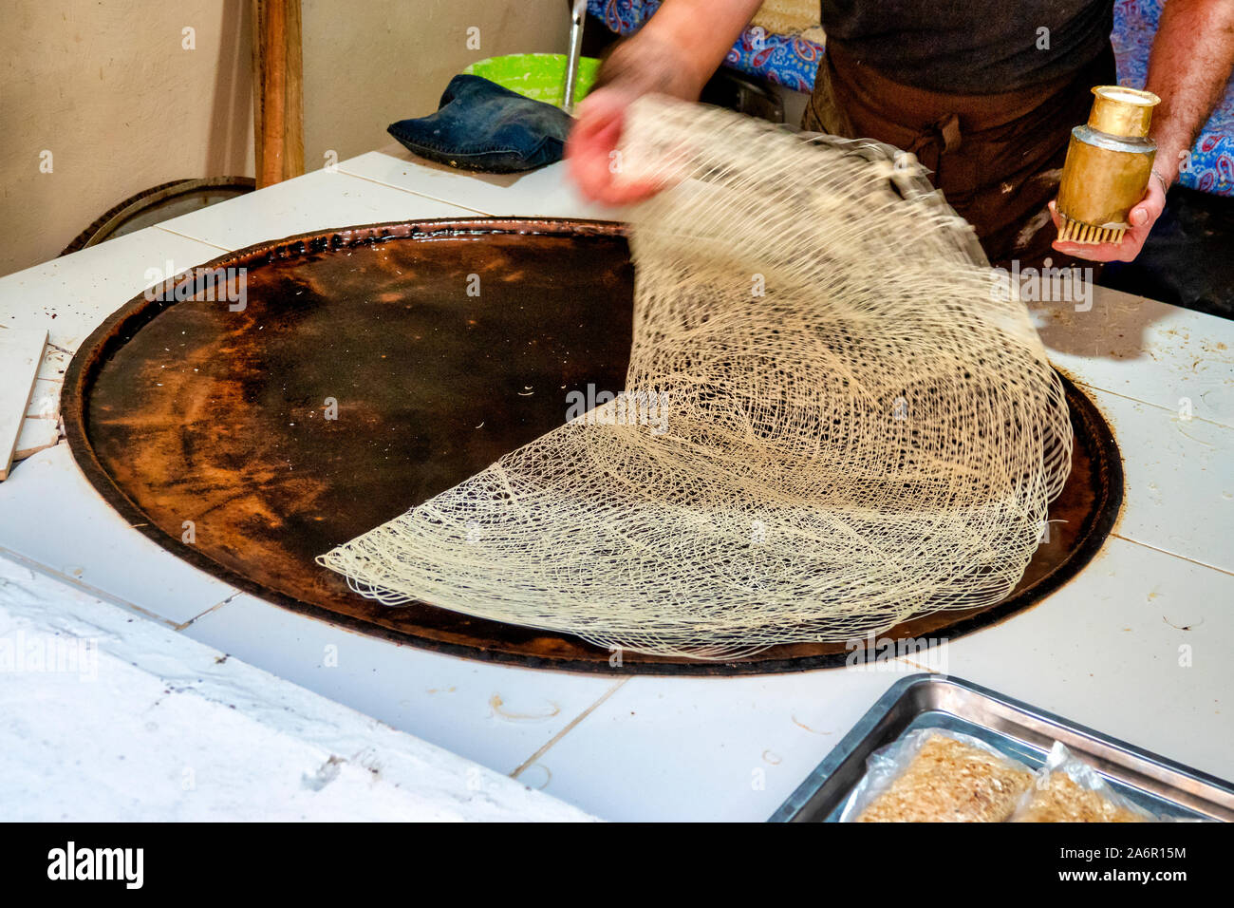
Operator: For this image, determine the depth of the round metal griddle at column 410, row 419.
1) 1.52 m 2) 2.18 m 3) 1.05 m 4) 3.15 m
Robot: 1
Operator: For this image, determine the depth of the copper vessel.
1) 1.43 m 2) 2.75 m
Robot: 1
Operator: For this image, determine the depth of the blue denim cloth.
1) 4.08 m 2) 2.02 m 3) 0.49 m 4) 1.00 m
Robot: 2
Operator: For this image, determine the depth of the spot at column 128, row 4.
1) 0.58 m 2) 1.12 m 3) 0.30 m 4) 2.14 m
Robot: 4
Operator: For this image, determine the depth of the spot at column 683, row 511.
1) 1.45 m 2) 3.39 m 3) 2.21 m 4) 0.95 m
Robot: 1
Operator: For this image, determine the depth of the spot at column 289, row 318.
1) 1.65 m 2) 3.39 m
Robot: 1
Operator: Please report the distance between the lens and the spot at column 104, row 436.
1) 1.44 m 2) 2.84 m 3) 3.99 m 4) 2.02 m
Robot: 1
Operator: What's the as-the-crow-flies distance from the copper vessel at column 1107, row 165 to the blue denim cloth at column 488, row 130?
1) 0.81 m 2) 0.43 m
Robot: 1
